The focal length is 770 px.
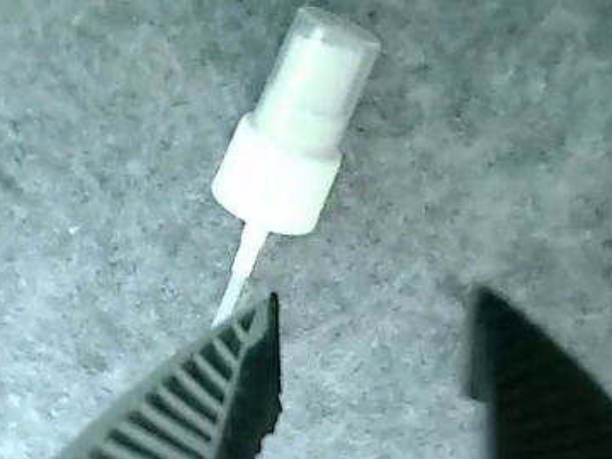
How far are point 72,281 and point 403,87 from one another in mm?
88

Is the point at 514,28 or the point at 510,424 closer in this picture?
the point at 510,424

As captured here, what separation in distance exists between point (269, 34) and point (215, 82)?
0.050 ft

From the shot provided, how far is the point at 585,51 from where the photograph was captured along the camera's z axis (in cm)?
15.7

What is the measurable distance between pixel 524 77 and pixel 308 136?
0.157ft

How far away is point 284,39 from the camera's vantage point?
156 millimetres

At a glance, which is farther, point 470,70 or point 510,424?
point 470,70

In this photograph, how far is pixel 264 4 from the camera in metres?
0.153

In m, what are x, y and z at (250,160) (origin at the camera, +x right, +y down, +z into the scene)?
(-0.011, -0.014, 0.154)

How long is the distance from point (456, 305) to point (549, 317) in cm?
2.4

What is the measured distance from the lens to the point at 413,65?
15.8cm

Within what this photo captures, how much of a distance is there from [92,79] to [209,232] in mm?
41

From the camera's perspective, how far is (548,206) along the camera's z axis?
0.172m

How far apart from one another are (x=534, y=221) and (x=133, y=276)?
3.68 inches

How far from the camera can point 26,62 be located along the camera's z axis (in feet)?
0.522

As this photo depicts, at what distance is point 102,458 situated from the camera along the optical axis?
95 mm

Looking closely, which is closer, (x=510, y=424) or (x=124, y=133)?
(x=510, y=424)

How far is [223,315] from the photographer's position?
0.185 meters

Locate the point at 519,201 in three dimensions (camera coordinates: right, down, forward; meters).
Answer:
(0.049, -0.006, 0.171)

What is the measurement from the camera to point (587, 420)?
97mm

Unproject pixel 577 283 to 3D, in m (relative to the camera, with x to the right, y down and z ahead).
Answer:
(0.065, 0.013, 0.180)
